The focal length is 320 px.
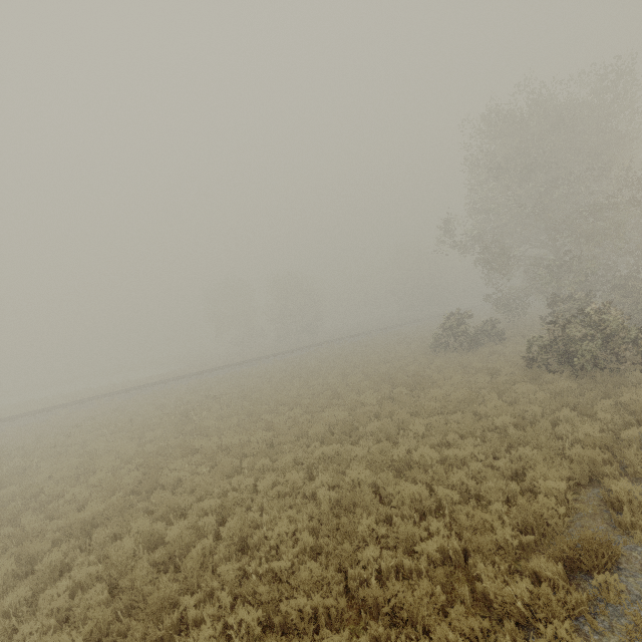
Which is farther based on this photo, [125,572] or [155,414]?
[155,414]

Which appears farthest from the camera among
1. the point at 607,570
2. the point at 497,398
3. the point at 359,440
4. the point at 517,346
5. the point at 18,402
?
the point at 18,402

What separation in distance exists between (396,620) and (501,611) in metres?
1.52

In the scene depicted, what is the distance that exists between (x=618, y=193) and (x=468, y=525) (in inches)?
863

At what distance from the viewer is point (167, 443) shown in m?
14.1

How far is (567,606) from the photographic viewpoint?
4.17m

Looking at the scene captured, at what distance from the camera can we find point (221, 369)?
33688 mm

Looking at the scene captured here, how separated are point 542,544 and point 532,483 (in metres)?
1.65

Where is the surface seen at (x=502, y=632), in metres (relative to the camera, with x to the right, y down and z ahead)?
(2.36, 4.06, 4.19)

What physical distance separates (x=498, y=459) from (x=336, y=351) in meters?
25.1

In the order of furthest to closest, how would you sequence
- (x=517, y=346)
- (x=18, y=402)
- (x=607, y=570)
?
(x=18, y=402), (x=517, y=346), (x=607, y=570)

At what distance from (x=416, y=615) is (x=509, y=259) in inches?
1082

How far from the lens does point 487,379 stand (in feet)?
48.2

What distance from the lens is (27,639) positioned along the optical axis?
536 cm

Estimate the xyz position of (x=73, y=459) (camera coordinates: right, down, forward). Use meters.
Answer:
(-10.03, 5.63, 13.02)

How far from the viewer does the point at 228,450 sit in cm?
1222

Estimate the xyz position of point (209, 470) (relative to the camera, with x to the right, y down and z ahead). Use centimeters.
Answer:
(-376, 504, 1080)

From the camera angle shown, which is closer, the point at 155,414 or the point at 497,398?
the point at 497,398

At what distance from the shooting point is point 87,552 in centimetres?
716

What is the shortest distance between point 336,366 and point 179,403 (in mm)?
11765

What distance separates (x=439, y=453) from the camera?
31.0ft

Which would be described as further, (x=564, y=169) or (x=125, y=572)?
(x=564, y=169)
